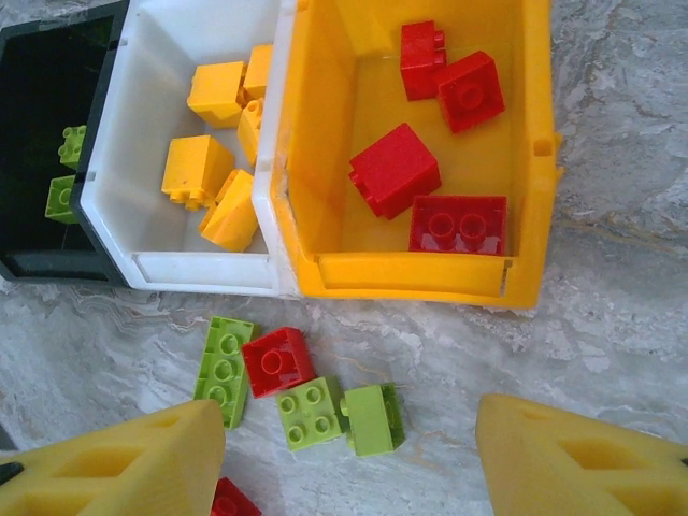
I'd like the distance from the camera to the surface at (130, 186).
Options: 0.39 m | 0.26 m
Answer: 0.26 m
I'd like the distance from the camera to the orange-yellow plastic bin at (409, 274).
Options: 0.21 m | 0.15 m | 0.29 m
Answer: 0.21 m
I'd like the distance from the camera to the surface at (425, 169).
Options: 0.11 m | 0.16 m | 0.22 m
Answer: 0.22 m
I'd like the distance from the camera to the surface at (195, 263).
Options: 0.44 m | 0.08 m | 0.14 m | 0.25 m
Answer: 0.25 m
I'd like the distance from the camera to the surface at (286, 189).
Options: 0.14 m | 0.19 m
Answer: 0.19 m
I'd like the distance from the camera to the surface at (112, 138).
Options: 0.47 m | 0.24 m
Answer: 0.24 m
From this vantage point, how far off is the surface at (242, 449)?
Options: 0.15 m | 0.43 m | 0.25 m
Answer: 0.25 m
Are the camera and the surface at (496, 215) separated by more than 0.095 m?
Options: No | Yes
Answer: Yes
